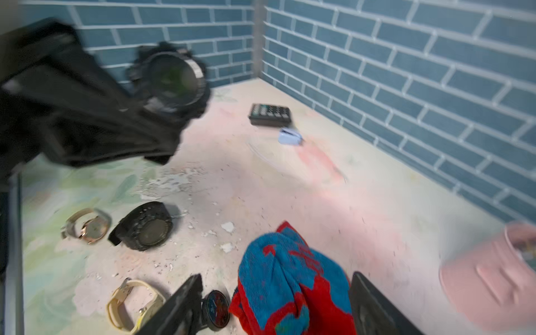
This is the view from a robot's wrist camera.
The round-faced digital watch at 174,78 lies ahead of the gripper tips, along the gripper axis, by 9.0 centimeters.
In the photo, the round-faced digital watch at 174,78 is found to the left of the gripper.
